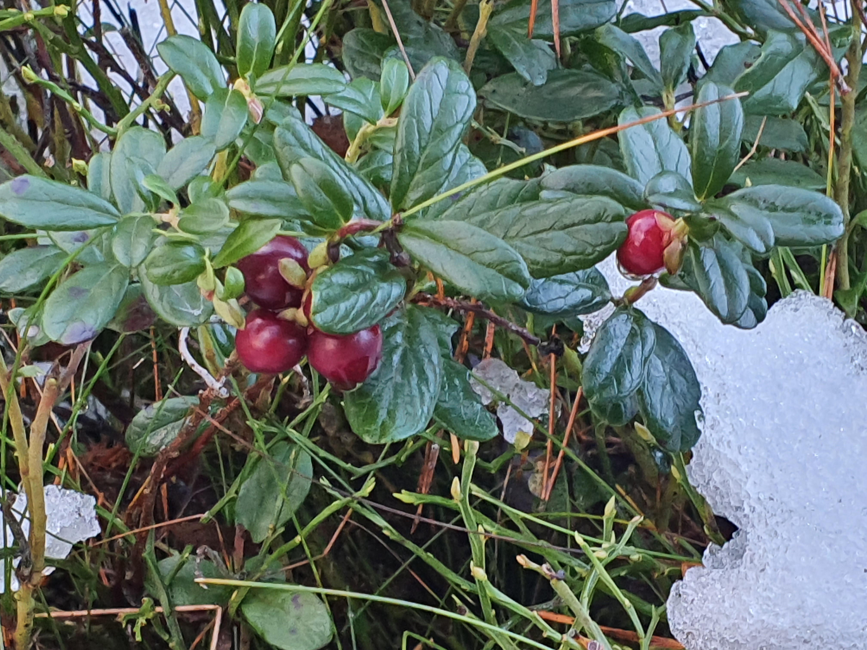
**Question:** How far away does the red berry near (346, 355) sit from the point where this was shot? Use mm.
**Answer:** About 126 millimeters.

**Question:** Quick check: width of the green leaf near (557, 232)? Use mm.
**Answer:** About 8 millimeters.

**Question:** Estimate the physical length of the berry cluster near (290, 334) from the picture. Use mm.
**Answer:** About 18 millimeters.

